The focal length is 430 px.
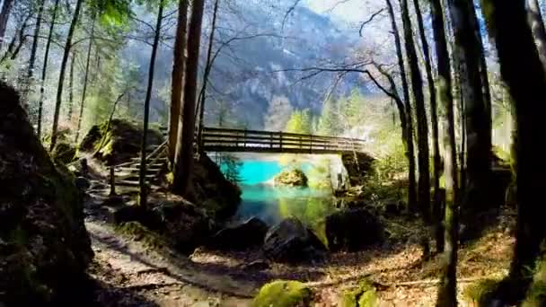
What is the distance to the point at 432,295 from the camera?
451 centimetres

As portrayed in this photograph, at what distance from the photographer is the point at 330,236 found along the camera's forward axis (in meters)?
9.51

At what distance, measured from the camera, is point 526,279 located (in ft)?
10.4

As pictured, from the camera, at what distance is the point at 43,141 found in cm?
1406

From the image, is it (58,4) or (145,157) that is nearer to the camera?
(145,157)

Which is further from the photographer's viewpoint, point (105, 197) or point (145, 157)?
point (105, 197)

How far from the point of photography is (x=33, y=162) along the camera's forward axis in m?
4.92

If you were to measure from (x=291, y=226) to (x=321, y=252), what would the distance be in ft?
2.72

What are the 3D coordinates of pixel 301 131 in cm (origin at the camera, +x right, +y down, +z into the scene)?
(336, -261, 5094)

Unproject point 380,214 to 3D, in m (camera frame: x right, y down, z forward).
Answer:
(2.99, 1.69, 11.96)

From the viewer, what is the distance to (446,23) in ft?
36.0

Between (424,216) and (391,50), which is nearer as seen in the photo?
(424,216)

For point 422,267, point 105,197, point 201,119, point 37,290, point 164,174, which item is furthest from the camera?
point 201,119

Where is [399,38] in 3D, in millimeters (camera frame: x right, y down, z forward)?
(3151, -2882, 10703)

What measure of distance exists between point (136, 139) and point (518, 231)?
46.3ft

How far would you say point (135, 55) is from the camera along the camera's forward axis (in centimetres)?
6319

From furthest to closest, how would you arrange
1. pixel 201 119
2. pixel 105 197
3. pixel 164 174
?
pixel 201 119 > pixel 164 174 > pixel 105 197

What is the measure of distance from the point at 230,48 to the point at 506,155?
9.72 m

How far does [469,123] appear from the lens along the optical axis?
6645mm

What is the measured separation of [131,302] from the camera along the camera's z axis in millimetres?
5145

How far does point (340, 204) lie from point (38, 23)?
38.6ft

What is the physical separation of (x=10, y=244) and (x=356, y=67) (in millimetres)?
8921

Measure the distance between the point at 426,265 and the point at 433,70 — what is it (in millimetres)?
8656
